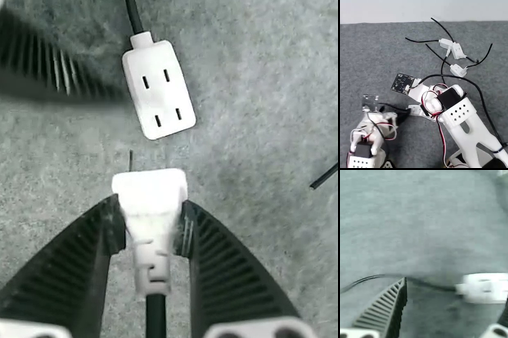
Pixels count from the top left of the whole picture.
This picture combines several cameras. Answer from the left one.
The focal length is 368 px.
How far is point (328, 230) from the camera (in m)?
0.25
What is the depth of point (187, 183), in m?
0.23
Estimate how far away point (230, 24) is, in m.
0.21
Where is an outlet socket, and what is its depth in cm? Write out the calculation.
Pixel: (160, 92)
Edge pixels: (140, 34), (172, 133)
Size in pixels = sqrt((172 - 140)^2 + (133 - 34)^2) = 104 px
Physical size: about 5.6 cm
Depth = focal length * physical size / size in pixels = 368 * 5.6 / 104 = 19.8 cm
